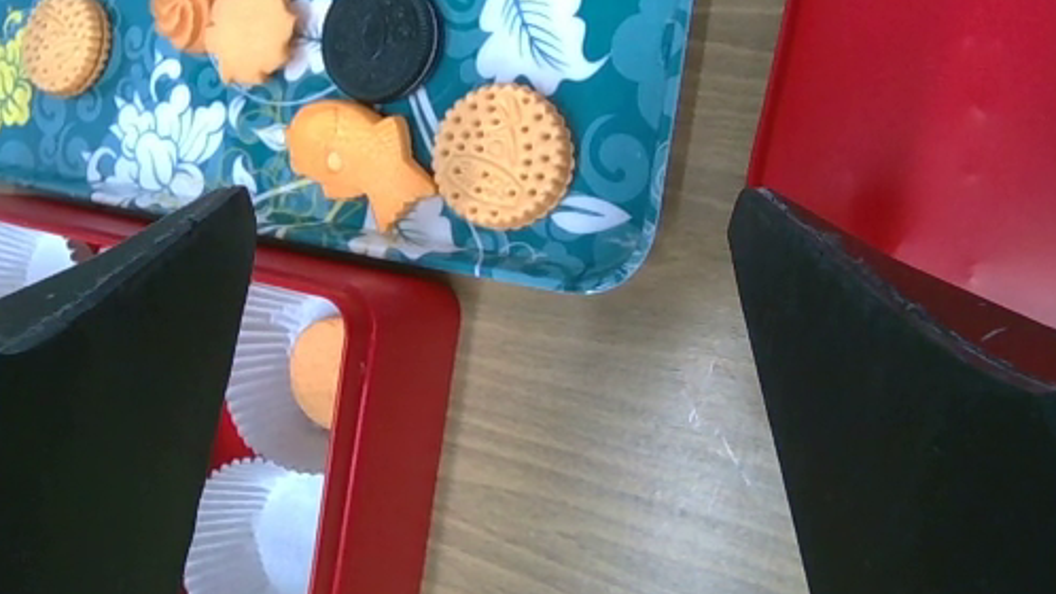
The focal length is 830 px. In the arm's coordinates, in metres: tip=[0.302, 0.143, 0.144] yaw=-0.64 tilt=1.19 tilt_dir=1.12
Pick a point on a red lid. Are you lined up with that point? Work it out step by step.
Red lid: pixel (987, 11)
Where the gripper would land if lowered straight down: (656, 350)
Error right in the image ≈ 0.101 m
Error up in the image ≈ 0.086 m
Image right, in the arm's axes = (cos(yaw), sin(yaw)) = (cos(-0.64), sin(-0.64)) = (0.802, -0.597)
Image up, in the arm's axes = (-sin(yaw), cos(yaw)) = (0.597, 0.802)
Move = error right * image right + error up * image up = 0.101 * (0.802, -0.597) + 0.086 * (0.597, 0.802) = (0.132, 0.009) m
Target = tip + move = (0.302, 0.143) + (0.132, 0.009) = (0.434, 0.152) m
Length of the move = sqrt(0.132^2 + 0.009^2) = 0.132 m
Lined up (within 0.02 m)? 0.132 >= 0.02, so no
